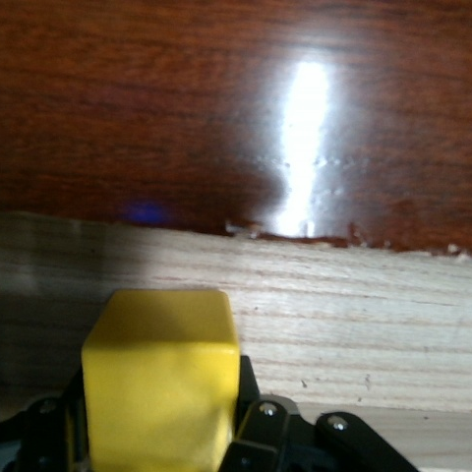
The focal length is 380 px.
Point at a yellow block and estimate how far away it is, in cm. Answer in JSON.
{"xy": [161, 349], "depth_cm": 11.5}
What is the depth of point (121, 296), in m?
0.15
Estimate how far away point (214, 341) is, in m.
0.12
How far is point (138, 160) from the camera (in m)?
0.07
